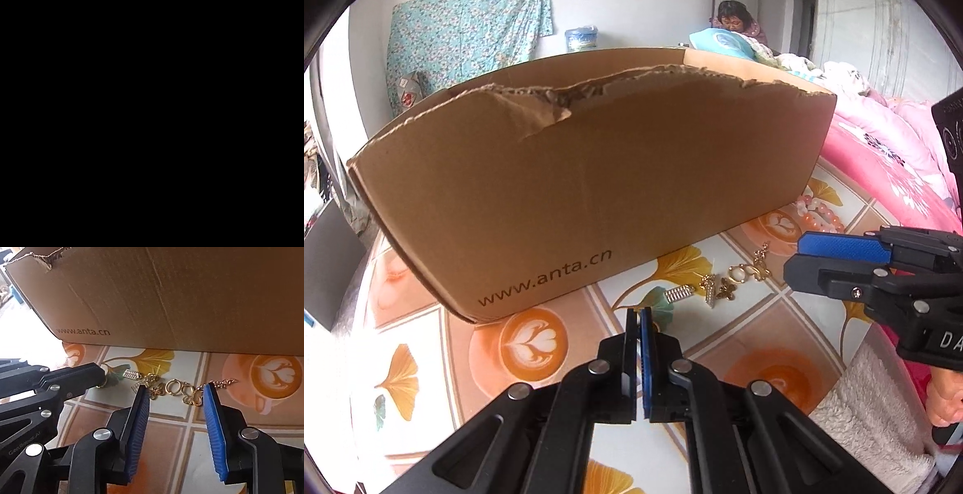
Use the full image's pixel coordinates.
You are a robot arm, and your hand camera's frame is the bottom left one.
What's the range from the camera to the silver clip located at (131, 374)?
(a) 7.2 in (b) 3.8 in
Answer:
a
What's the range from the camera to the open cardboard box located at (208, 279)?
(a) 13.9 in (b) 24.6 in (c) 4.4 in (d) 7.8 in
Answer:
c
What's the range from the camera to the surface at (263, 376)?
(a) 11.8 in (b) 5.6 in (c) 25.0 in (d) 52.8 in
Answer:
b
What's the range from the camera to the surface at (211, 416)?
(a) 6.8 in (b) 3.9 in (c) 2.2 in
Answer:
b
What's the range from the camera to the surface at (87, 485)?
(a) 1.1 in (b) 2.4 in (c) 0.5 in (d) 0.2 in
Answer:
b
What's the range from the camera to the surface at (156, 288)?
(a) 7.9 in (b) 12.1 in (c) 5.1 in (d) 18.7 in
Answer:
c
